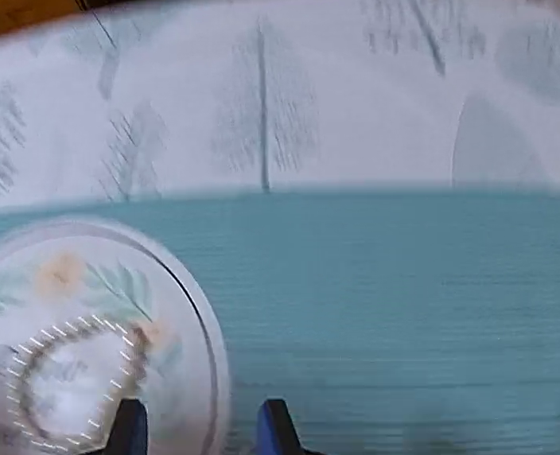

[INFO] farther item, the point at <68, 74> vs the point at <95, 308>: point at <68, 74>
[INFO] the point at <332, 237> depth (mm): 242
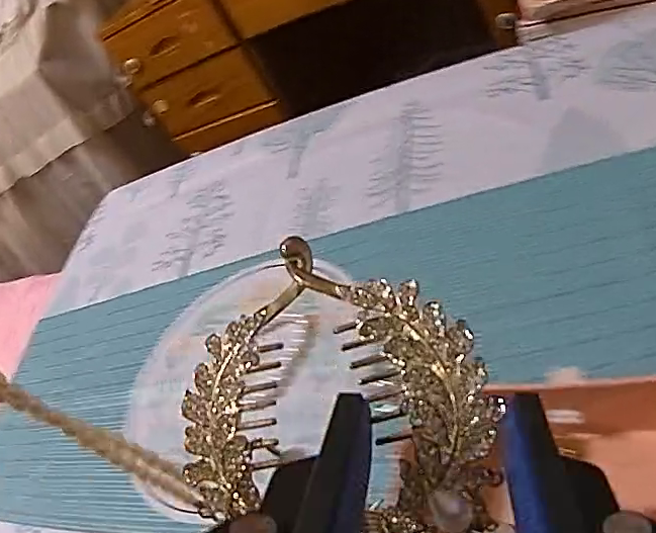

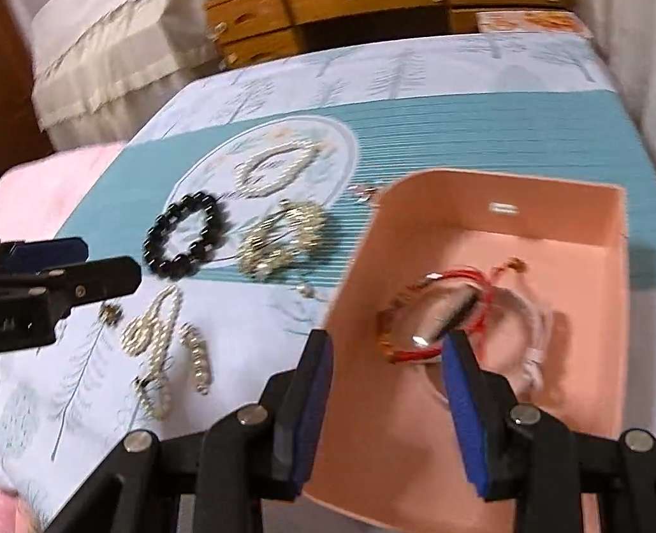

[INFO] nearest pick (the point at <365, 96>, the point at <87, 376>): point at <87, 376>
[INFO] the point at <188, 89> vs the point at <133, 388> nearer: point at <133, 388>
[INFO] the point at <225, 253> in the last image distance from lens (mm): 298
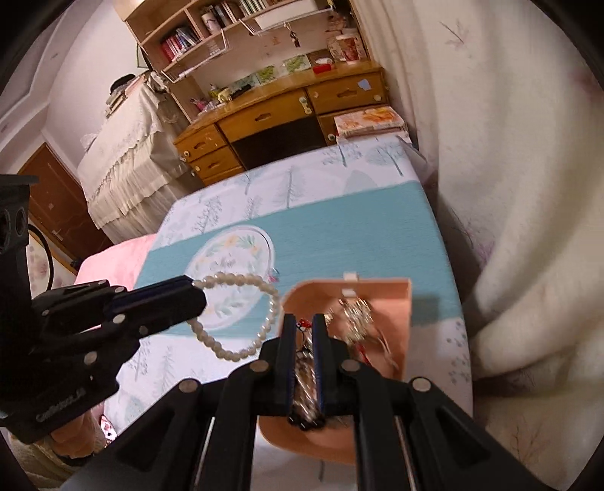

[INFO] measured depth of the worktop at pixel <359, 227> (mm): 326
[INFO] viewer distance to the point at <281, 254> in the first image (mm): 240
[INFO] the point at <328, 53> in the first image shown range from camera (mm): 306
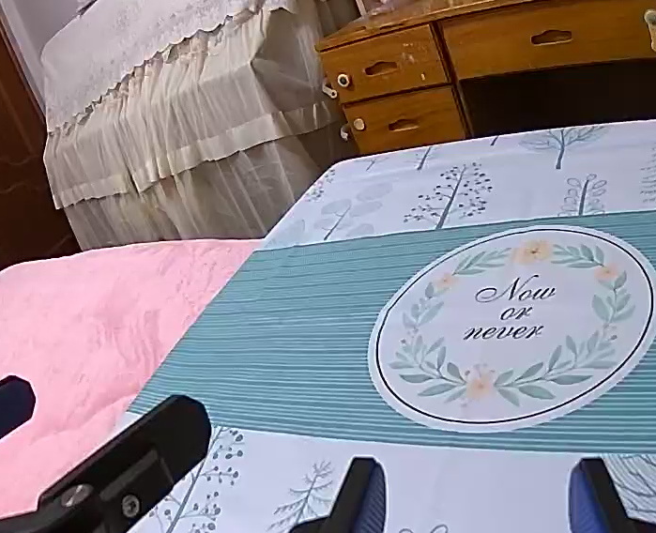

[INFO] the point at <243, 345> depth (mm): 491
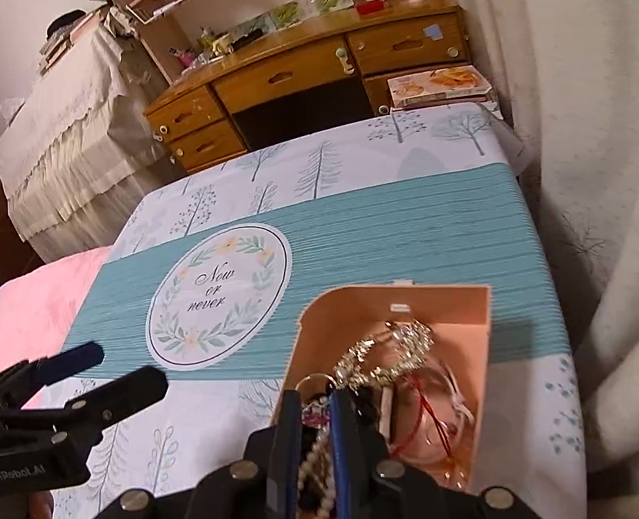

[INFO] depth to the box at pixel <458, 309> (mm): 236
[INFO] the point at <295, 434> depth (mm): 89
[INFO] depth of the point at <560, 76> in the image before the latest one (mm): 1115
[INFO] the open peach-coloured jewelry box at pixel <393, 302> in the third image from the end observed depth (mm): 243
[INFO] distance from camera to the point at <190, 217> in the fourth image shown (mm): 540
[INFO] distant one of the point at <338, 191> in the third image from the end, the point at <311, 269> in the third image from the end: point at <338, 191> in the third image from the end
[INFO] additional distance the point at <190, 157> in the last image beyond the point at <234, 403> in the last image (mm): 1084
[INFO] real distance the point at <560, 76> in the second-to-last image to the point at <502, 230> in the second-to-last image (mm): 833
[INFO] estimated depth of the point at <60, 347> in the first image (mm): 227
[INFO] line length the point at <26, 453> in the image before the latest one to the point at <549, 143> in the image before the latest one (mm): 871
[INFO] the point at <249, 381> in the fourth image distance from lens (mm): 69
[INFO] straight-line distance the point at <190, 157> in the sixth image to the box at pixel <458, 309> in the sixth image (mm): 1372
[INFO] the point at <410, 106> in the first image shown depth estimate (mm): 278
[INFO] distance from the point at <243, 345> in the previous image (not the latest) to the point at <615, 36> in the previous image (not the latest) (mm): 959
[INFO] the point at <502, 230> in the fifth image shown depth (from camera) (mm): 460
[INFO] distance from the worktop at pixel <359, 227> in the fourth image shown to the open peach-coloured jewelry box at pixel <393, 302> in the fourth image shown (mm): 128
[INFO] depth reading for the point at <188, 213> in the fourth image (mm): 559
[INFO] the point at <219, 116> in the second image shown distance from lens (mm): 1410
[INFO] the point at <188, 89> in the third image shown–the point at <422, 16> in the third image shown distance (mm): 716
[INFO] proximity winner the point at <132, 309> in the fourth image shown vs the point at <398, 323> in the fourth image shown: point at <132, 309> in the fourth image shown
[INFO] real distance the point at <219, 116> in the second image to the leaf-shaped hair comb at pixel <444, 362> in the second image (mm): 1359
